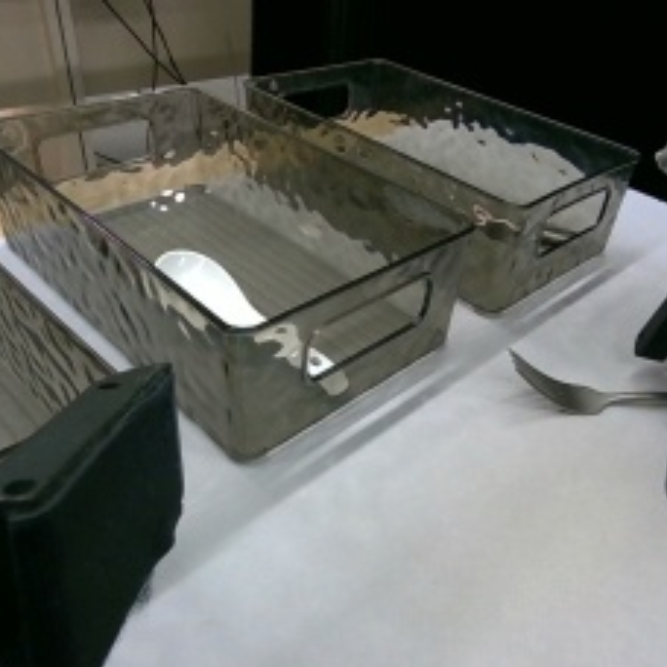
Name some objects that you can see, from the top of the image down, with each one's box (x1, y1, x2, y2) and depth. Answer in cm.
1. clear gray plastic bin: [246, 59, 638, 313]; 36.4 cm
2. white spoon: [155, 249, 348, 395]; 36.0 cm

